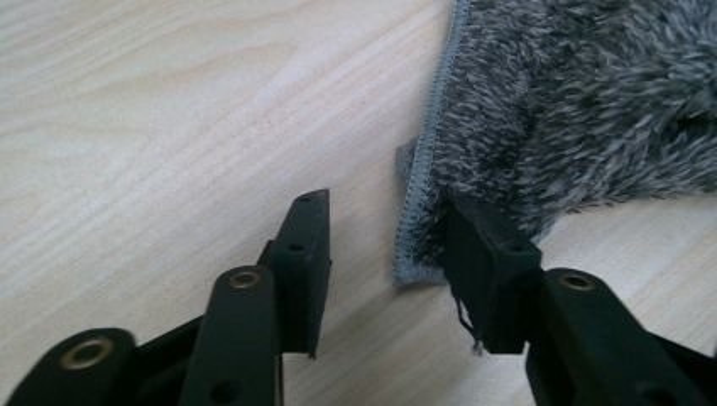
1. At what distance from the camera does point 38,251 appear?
0.108 m
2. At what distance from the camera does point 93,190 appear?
0.113 m
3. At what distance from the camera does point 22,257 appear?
0.107 m
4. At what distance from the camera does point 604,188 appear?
0.097 m
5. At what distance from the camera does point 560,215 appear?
0.103 m
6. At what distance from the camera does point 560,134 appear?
0.097 m
